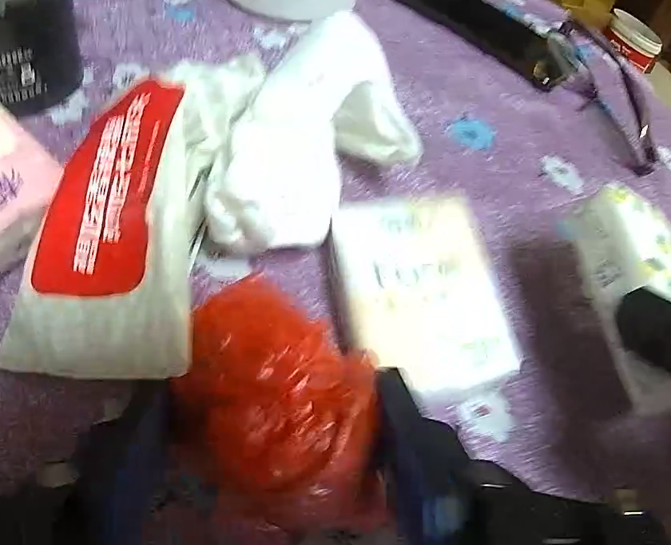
In this image, which is closer: pixel (x=569, y=130) or the small black motor at (x=16, y=33)?
the small black motor at (x=16, y=33)

In this image, which is closer: the crumpled red plastic bag at (x=279, y=408) or pixel (x=620, y=212)?
the crumpled red plastic bag at (x=279, y=408)

In this image, which is closer: the red-and-white wipes pack at (x=112, y=224) or pixel (x=207, y=440)?
pixel (x=207, y=440)

In this image, which is closer: pixel (x=458, y=535) or the white cloth at (x=303, y=145)?
pixel (x=458, y=535)

In this image, which is closer: pixel (x=108, y=130) or pixel (x=74, y=53)?
pixel (x=108, y=130)

Quick one: depth of pixel (x=28, y=289)?
117 mm

Estimate how far the red-and-white wipes pack at (x=112, y=224) lies from the crumpled red plastic bag at (x=279, y=408) in the physical scene.
67 mm

Could you work out the distance between the white cloth at (x=303, y=145) and the small black motor at (x=16, y=33)?
129 mm

